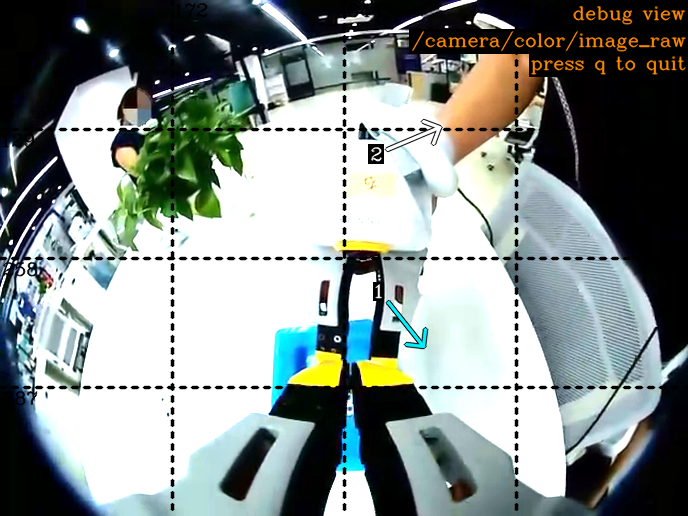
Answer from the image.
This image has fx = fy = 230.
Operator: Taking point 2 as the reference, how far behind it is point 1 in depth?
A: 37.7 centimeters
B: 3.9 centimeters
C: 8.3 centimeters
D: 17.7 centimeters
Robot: D
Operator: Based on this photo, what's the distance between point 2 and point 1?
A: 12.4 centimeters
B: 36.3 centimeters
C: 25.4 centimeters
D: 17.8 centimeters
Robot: C
